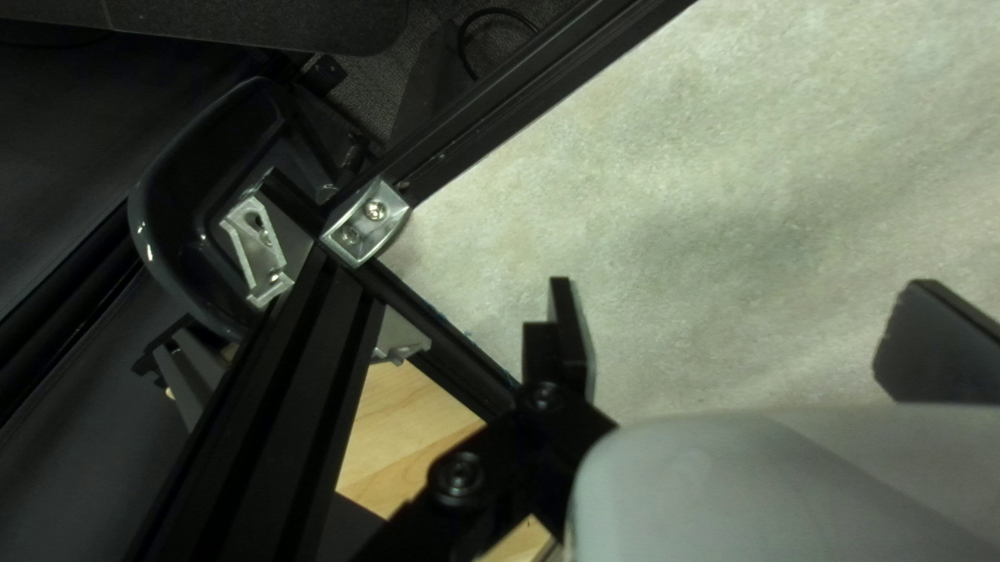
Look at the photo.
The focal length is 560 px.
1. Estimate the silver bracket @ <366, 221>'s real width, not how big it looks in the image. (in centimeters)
2.3 centimetres.
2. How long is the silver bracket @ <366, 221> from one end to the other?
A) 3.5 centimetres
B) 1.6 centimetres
A
